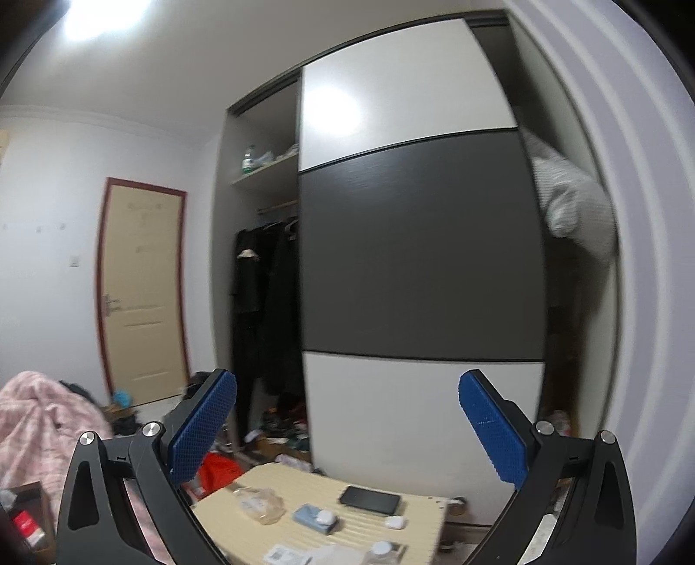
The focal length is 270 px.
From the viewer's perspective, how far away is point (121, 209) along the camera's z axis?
1.509 m

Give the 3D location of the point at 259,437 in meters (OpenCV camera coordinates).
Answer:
(-0.369, 0.611, 1.020)

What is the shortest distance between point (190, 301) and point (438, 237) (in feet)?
6.932

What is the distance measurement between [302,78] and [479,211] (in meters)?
0.831

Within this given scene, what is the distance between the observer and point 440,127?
545 mm

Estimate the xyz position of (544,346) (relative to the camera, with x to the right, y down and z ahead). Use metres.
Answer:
(0.434, 0.105, 0.458)

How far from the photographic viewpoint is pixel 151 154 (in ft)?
5.464

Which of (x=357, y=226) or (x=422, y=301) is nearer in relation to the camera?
(x=422, y=301)

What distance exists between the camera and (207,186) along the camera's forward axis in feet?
6.373

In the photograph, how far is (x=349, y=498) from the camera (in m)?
0.560

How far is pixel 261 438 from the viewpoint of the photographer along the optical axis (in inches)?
39.79

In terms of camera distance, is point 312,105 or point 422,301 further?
point 312,105

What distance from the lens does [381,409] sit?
2.159ft

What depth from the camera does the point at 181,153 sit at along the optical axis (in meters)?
1.933

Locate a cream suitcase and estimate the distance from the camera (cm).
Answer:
[330, 517], 47.1 cm

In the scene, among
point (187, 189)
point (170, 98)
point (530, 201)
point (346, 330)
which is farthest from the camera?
point (187, 189)

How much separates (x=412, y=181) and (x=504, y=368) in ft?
1.597

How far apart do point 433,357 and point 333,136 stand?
677 mm

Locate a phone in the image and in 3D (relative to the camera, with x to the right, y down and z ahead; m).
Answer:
(369,500), at (0.066, 0.521, 0.545)
